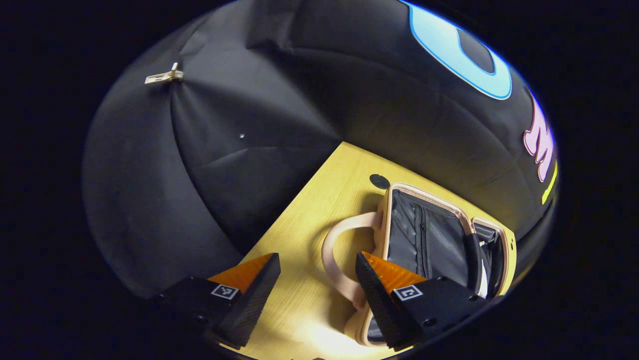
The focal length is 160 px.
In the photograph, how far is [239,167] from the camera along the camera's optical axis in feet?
1.304

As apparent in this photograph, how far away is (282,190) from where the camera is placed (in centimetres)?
41.2

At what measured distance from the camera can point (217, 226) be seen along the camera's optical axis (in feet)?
1.054

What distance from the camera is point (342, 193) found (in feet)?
1.089

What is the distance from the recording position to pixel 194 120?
0.260 meters

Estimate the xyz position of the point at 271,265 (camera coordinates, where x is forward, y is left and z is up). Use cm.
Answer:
(11.1, 4.1, -7.6)

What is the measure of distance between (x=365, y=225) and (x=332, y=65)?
1.225 feet

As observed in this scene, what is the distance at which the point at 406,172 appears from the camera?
45.0 cm

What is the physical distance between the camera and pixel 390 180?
40.9cm

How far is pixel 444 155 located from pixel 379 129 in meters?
0.198

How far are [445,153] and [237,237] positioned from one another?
579mm

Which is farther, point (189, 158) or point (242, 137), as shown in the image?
point (242, 137)

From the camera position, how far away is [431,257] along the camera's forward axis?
0.630 feet

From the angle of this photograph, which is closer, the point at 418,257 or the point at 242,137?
the point at 418,257

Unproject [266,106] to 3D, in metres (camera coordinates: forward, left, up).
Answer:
(0.343, 0.139, 0.217)

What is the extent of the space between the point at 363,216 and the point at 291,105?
0.341 m

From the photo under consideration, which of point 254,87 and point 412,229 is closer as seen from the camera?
point 412,229

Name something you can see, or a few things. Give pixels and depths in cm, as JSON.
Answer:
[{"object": "table", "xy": [309, 220], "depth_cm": 26.3}, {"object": "black cloth wall", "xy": [249, 125], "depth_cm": 36.0}]
